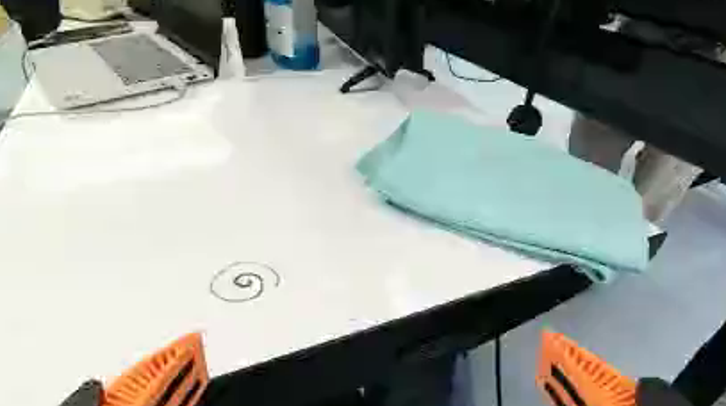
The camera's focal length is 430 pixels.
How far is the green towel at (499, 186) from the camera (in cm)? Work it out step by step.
Physical span ≈ 28.1 cm
Edges: (377, 144), (648, 238)
Span in the image = √((648 − 377)² + (238 − 144)²) = 287 px
Distance = focal length × physical span ÷ span in the image = 430 × 28.1 ÷ 287 = 42.1 cm
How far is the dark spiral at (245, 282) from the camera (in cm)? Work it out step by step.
Physical span ≈ 5.3 cm
Edges: (211, 282), (279, 282)
Span in the image = 279 − 211 = 68 px
Distance = focal length × physical span ÷ span in the image = 430 × 5.3 ÷ 68 = 33.5 cm
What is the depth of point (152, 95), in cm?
61.4
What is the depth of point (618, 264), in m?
0.33
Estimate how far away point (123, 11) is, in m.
0.97
